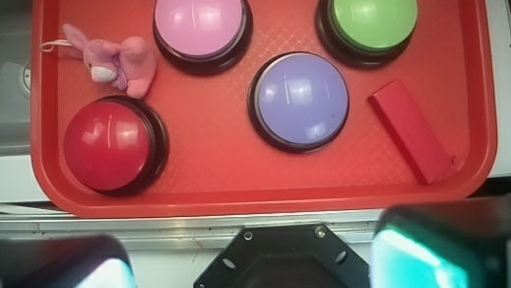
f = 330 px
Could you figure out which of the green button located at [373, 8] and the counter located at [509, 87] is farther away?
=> The counter.
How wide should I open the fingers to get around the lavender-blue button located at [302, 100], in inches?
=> 3in.
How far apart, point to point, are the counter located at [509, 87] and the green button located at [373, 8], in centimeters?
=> 17cm.
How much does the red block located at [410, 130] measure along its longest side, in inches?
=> 4in.
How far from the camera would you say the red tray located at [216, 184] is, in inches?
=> 11in.
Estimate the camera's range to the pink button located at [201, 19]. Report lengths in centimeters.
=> 25cm.
